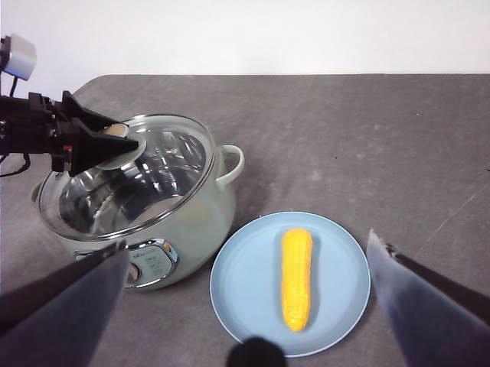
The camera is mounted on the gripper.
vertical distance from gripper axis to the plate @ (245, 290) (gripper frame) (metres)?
down: 0.221 m
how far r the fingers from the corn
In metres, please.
0.296 m
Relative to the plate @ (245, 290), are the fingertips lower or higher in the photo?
higher
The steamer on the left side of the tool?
yes
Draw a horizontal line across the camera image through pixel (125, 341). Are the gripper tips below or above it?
above
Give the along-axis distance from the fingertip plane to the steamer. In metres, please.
0.276 m
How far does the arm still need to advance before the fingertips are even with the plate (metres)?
0.251 m
